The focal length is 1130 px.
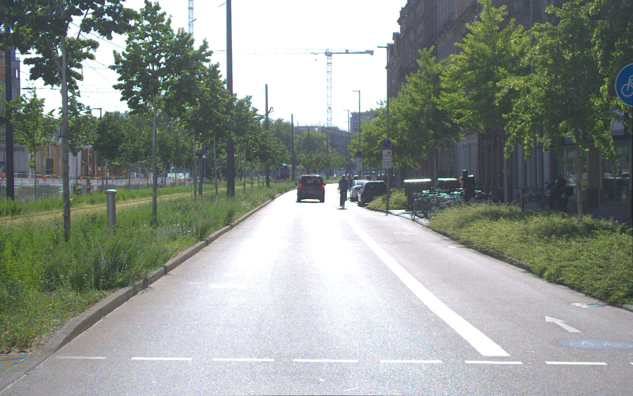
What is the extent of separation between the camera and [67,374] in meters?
8.85

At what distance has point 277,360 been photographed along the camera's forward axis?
9616 mm

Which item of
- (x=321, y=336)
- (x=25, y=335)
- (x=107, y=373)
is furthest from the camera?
(x=321, y=336)

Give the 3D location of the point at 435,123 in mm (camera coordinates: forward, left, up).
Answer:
(54296, -5813, 3370)

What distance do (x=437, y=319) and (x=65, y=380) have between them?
17.5ft

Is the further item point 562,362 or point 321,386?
point 562,362

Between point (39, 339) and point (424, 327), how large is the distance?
4096mm

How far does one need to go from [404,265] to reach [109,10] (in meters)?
7.63

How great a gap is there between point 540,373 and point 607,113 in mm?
17165

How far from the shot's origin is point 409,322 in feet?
40.3

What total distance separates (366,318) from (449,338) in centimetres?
158

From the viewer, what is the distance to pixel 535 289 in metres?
16.8

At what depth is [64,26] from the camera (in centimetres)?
1615

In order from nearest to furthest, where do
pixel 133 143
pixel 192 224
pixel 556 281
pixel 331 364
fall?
pixel 331 364, pixel 556 281, pixel 192 224, pixel 133 143

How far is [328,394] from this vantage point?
814 cm

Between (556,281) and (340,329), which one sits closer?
(340,329)

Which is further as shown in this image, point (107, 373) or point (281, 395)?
point (107, 373)

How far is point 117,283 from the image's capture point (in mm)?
14463

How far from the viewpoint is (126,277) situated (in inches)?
579

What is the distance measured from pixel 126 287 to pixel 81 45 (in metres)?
4.06

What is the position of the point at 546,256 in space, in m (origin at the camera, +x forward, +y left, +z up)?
(20.09, -4.12, -1.11)

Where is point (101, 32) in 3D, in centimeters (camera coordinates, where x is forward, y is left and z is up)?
(1626, 306, 230)

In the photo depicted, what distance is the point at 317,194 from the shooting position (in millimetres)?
74317
